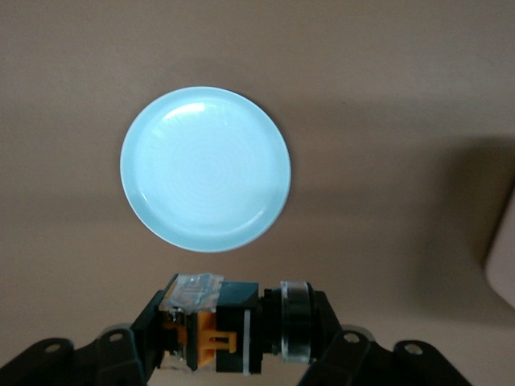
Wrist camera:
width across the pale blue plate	185 millimeters.
